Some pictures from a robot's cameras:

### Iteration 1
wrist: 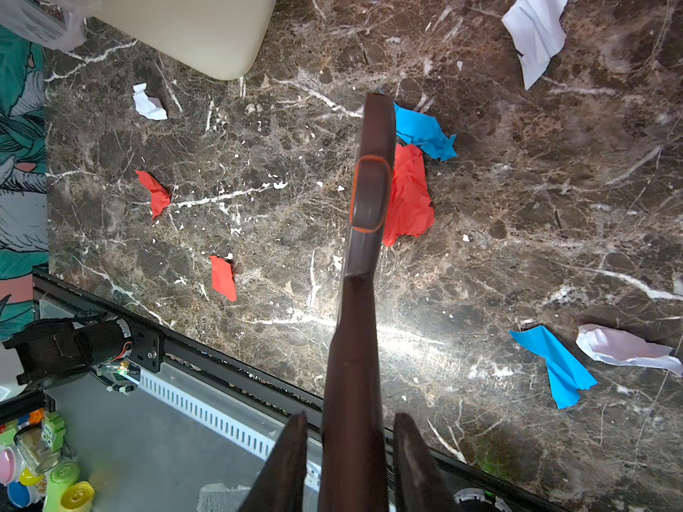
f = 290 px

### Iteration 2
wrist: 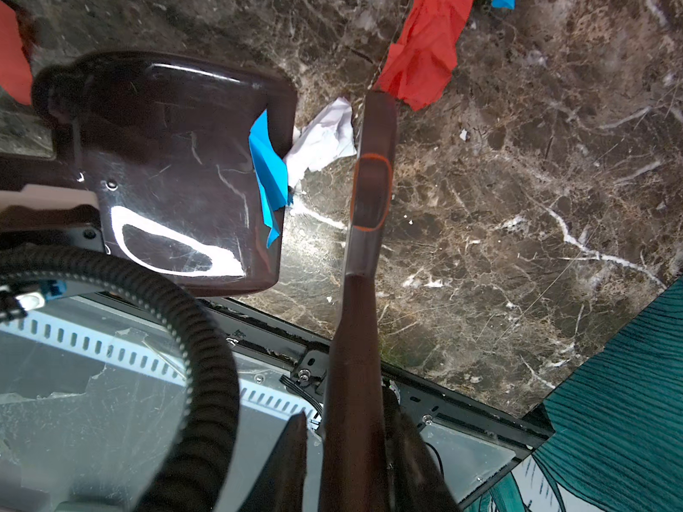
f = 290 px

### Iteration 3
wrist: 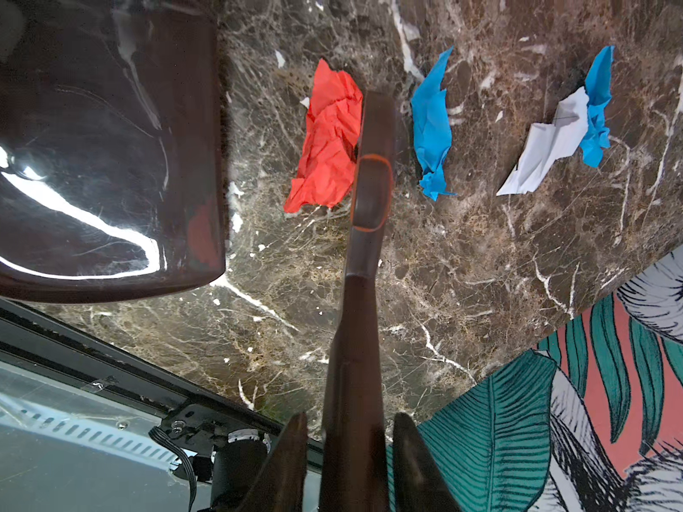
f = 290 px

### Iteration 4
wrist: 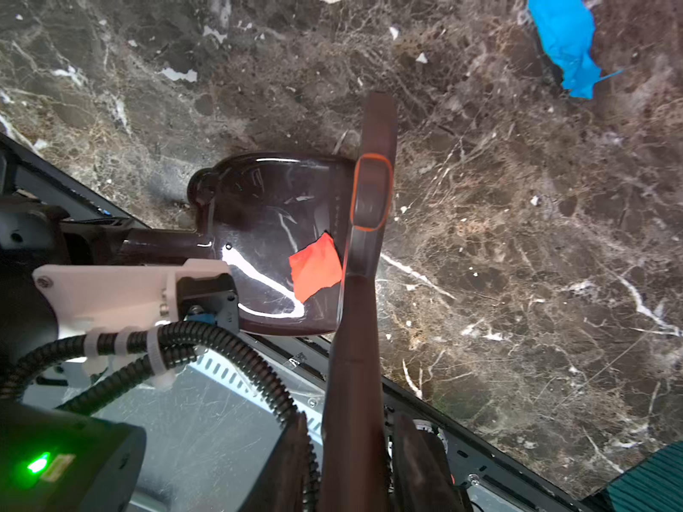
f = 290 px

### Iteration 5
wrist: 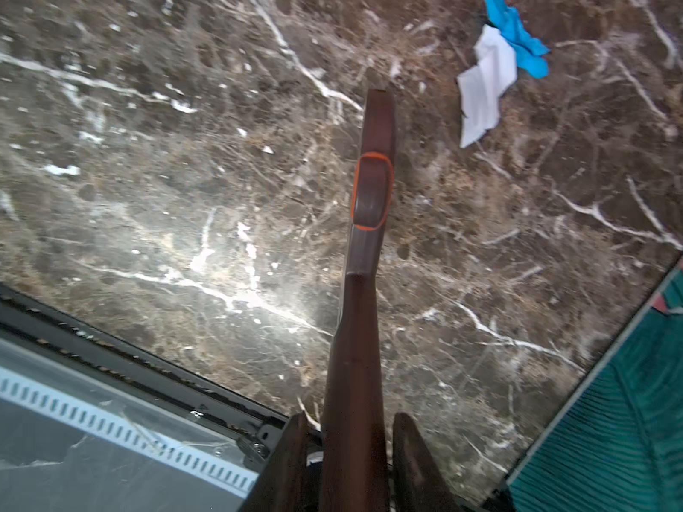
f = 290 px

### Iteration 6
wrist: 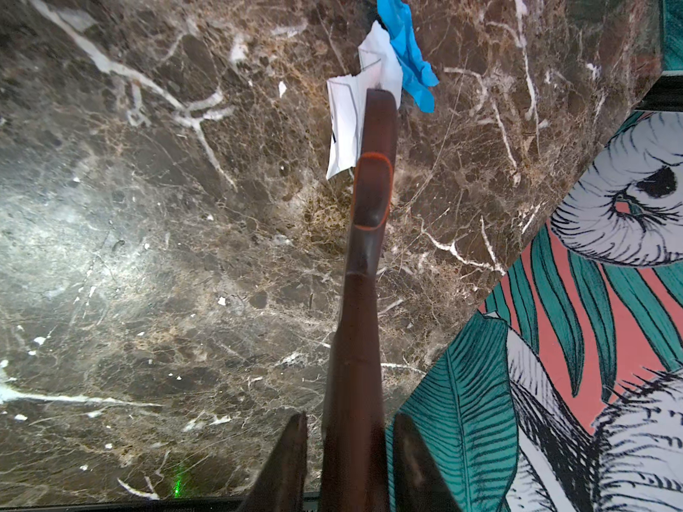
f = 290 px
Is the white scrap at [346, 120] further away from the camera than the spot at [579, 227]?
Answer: No.
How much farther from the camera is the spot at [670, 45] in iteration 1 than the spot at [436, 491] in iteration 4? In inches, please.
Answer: 6.5 in.
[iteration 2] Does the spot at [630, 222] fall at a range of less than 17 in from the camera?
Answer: Yes.
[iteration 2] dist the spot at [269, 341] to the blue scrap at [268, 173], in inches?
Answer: 6.7 in.
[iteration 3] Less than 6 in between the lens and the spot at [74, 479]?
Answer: No.
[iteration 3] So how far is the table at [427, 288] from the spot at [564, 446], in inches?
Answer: 13.2 in.
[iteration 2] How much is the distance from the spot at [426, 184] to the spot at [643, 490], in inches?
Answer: 16.8 in.
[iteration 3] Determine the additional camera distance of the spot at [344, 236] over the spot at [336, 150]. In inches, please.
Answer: 2.1 in.
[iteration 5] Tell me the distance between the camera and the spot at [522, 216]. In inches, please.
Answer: 12.5 in.
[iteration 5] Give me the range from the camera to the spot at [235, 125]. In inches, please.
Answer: 11.4 in.
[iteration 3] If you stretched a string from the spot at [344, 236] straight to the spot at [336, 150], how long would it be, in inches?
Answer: 3.0 in.
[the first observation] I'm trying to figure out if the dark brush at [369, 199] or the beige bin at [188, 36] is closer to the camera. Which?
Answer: The dark brush.
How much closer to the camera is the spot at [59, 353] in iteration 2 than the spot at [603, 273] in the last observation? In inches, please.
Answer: 3.2 in.
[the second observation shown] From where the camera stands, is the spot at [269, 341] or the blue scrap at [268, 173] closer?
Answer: The blue scrap at [268, 173].
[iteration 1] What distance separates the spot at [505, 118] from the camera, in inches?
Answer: 10.7 in.
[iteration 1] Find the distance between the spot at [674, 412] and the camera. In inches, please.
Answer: 9.4 in.
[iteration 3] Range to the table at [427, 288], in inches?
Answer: 12.8 in.
